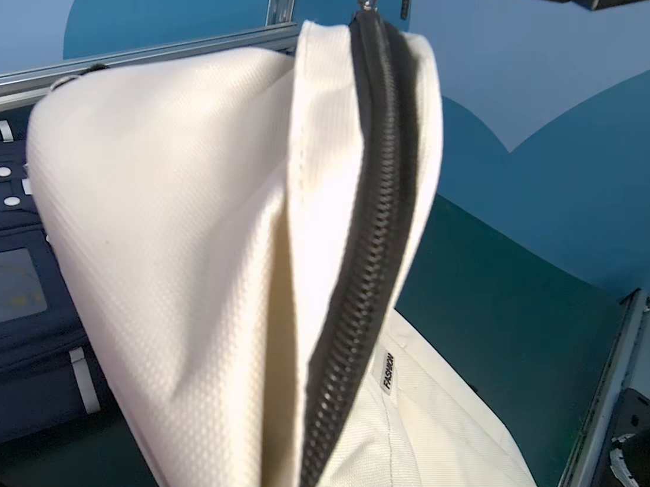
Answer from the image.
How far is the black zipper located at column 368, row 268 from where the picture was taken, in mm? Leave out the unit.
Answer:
87
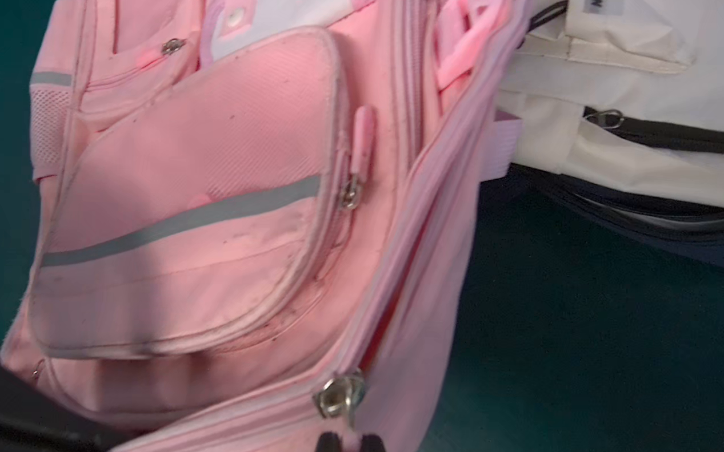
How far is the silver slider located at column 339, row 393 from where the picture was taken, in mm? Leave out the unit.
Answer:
91
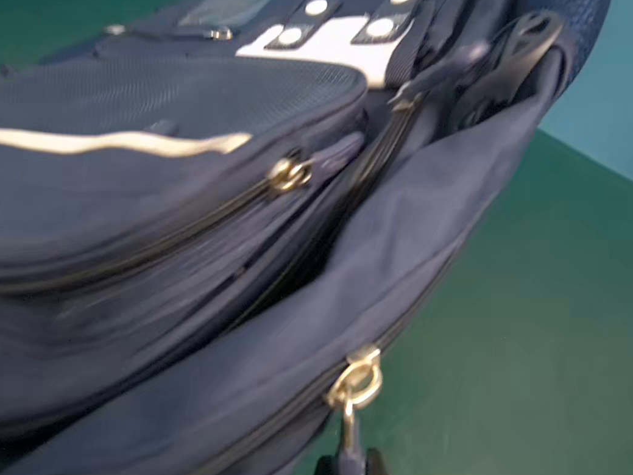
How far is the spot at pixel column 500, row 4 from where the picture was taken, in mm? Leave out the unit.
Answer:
163
